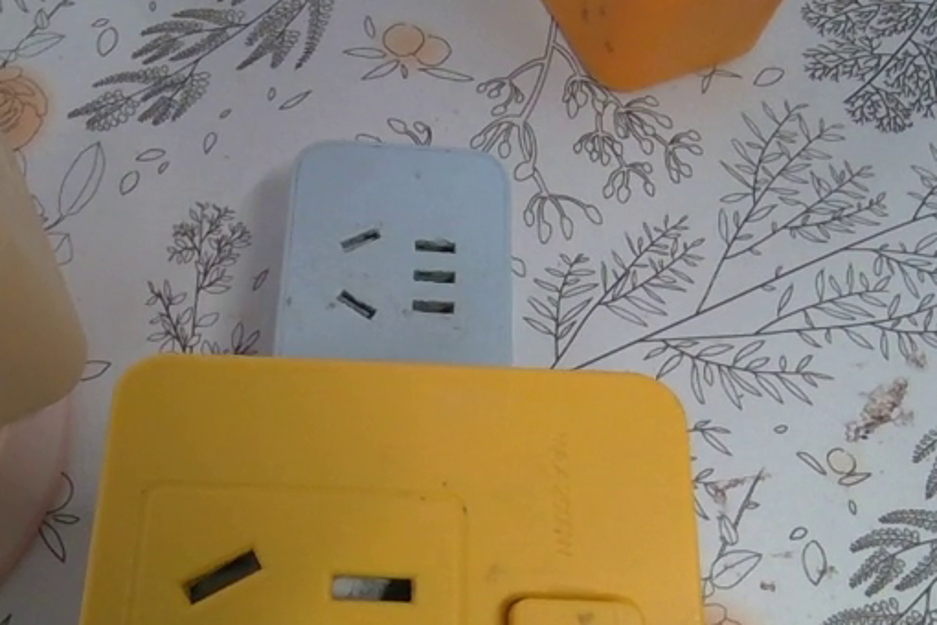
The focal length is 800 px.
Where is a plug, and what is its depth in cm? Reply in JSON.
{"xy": [397, 265], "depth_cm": 15.1}
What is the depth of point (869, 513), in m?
0.167
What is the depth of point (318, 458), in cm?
7.4
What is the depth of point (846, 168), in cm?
19.4
